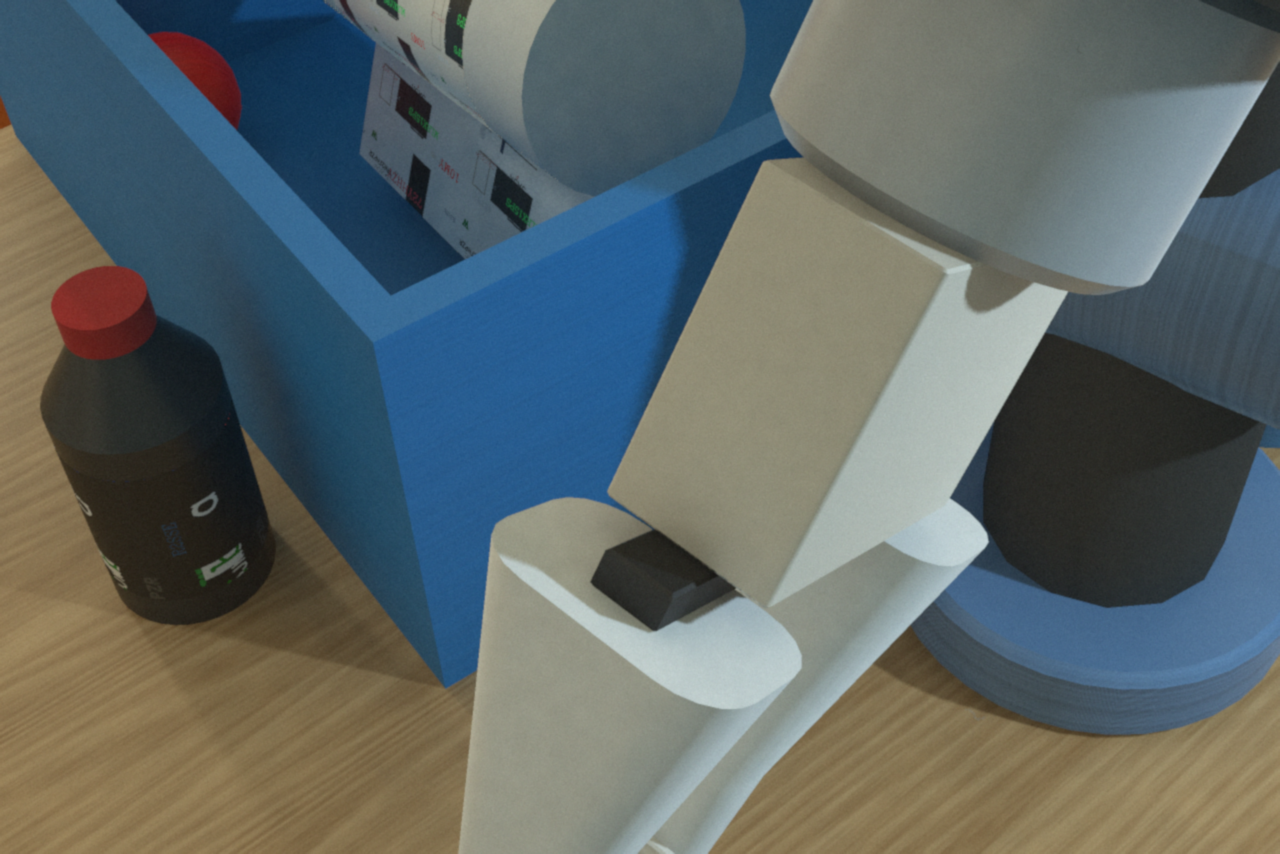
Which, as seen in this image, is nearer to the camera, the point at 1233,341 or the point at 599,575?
the point at 599,575

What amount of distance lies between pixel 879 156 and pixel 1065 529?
366 millimetres

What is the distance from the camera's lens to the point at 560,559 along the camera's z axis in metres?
0.214

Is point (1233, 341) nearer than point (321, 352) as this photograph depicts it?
Yes

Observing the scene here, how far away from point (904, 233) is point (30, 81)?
0.606 meters

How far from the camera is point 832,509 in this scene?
0.209 metres

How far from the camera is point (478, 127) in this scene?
676mm

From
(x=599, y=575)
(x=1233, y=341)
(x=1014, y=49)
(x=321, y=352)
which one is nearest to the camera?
(x=1014, y=49)

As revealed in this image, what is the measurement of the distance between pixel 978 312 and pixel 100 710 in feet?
1.494

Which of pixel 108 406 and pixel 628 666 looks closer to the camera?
pixel 628 666

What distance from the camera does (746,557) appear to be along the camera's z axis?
211mm

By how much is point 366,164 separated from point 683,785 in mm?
612

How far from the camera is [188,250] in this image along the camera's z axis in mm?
608

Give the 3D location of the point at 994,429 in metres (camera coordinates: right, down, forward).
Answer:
(0.121, 0.001, 0.572)

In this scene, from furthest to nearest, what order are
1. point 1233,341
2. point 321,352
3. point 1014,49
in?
point 321,352 > point 1233,341 > point 1014,49

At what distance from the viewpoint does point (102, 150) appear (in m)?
0.655

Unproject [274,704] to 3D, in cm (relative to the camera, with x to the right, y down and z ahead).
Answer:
(-12.8, 9.7, 58.7)

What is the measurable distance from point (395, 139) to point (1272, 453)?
384mm

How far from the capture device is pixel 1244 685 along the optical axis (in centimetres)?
56.4

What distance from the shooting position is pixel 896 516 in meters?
0.240

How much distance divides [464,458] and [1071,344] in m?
0.186

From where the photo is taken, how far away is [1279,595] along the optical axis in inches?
22.11

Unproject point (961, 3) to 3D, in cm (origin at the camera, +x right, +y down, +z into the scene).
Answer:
(3.6, -4.8, 19.0)
